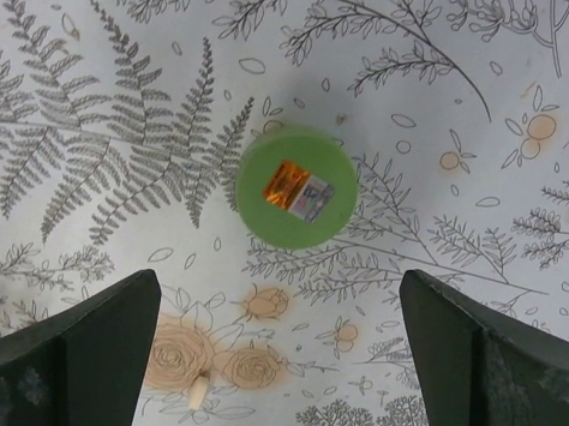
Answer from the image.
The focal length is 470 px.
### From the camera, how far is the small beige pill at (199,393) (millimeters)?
Relative to the camera, the small beige pill at (199,393) sits at a depth of 236 mm.

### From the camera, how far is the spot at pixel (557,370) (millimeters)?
Relative to the camera, the spot at pixel (557,370) sits at a depth of 71 mm.

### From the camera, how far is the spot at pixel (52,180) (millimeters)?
Relative to the camera, the spot at pixel (52,180) sits at a depth of 196 mm.

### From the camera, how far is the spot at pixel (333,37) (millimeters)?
Relative to the camera, the spot at pixel (333,37) sits at a depth of 185 mm.

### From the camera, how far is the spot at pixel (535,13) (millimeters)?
Relative to the camera, the spot at pixel (535,13) sits at a depth of 189 mm.

